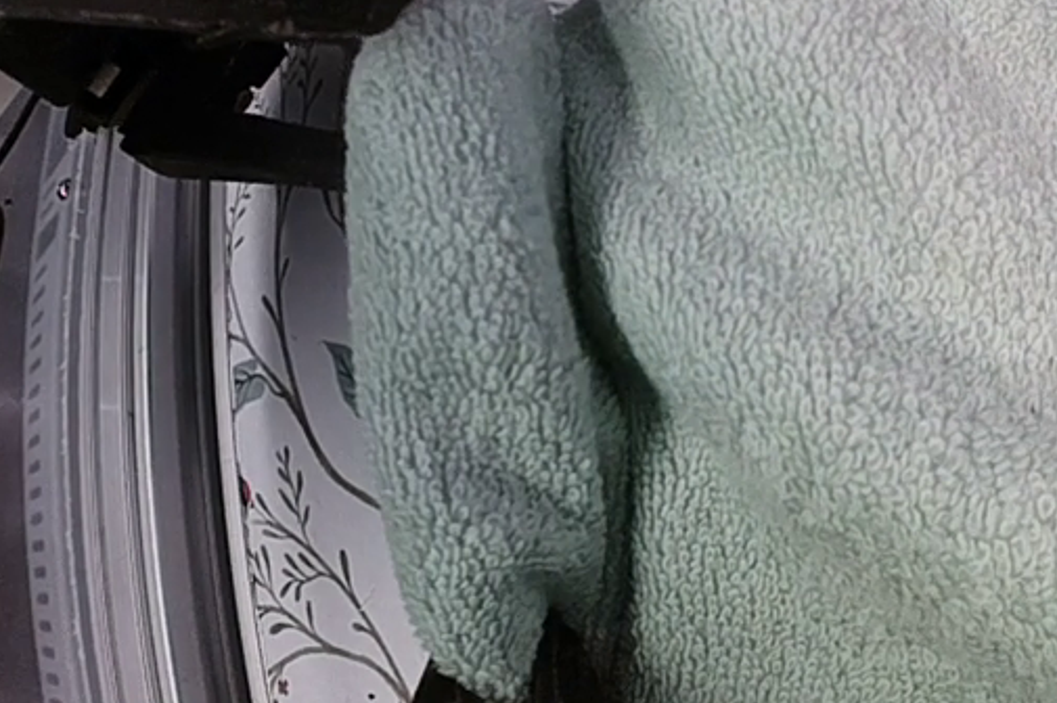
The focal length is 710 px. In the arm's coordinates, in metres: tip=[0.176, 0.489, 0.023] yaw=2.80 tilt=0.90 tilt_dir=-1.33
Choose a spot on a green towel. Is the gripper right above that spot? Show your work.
Green towel: pixel (760, 256)
Spot straight below the gripper: (565, 637)
Gap right in the picture ≈ 0.039 m
Gap up in the picture ≈ 0.052 m
Picture right, in the arm's axes = (cos(yaw), sin(yaw)) = (cos(2.80), sin(2.80)) = (-0.942, 0.335)
Picture up, in the arm's axes = (-sin(yaw), cos(yaw)) = (-0.335, -0.942)
Move = gap right × picture right + gap up × picture up = 0.039 × (-0.942, 0.335) + 0.052 × (-0.335, -0.942) = (-0.054, -0.036) m
Target = tip + move = (0.176, 0.489) + (-0.054, -0.036) = (0.122, 0.453) m
Length of the move = √((-0.054)² + (-0.036)²) = 0.065 m
Lined up (within 0.02 m)? 0.065 ≥ 0.02, so no
